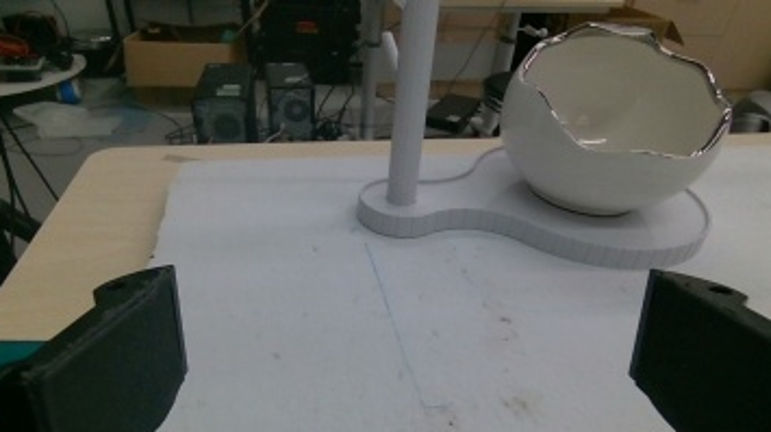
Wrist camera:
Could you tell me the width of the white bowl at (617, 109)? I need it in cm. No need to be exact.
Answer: 13 cm
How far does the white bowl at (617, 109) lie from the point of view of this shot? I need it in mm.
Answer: 356 mm
